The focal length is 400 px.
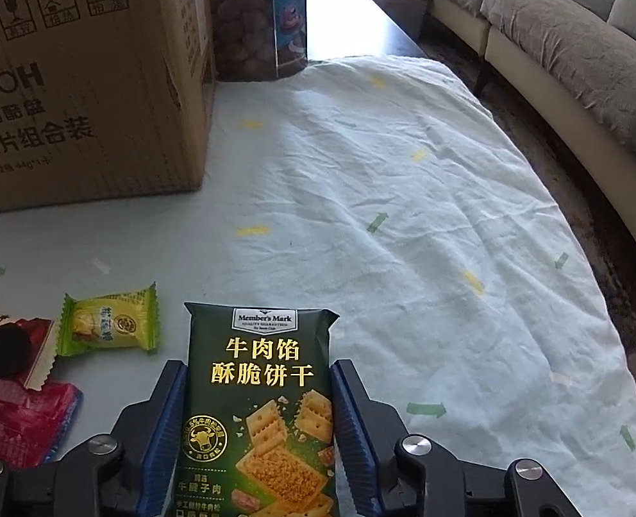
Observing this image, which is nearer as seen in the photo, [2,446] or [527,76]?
[2,446]

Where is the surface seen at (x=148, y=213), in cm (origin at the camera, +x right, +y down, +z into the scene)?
(-8.8, -2.4, 19.3)

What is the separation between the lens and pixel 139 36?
0.128 metres

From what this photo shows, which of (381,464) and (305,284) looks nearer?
(381,464)

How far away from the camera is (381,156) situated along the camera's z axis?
0.764 ft

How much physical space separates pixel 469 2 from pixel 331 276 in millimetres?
1236

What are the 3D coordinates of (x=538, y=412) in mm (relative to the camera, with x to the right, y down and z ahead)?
(93, 61, 135)

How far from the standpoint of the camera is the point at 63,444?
4.47 inches

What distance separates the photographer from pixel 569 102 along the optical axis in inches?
27.59

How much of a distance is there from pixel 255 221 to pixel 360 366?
8.9cm

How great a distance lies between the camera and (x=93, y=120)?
155 mm

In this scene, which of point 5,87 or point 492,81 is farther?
point 492,81

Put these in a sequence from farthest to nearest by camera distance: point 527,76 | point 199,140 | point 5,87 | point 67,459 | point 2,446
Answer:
point 527,76
point 199,140
point 5,87
point 2,446
point 67,459

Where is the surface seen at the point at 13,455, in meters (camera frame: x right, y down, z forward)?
(-0.105, 0.071, 0.096)

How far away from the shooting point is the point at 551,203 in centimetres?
22.1

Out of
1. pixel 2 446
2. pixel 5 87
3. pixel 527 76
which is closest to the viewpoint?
pixel 2 446

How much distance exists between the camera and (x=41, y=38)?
4.53 inches

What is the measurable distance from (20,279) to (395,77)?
0.296 meters

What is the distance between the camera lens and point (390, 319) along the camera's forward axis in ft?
0.529

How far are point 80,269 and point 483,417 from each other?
191 millimetres

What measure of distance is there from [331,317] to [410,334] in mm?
46

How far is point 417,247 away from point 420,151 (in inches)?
3.28

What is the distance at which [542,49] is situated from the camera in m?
0.706
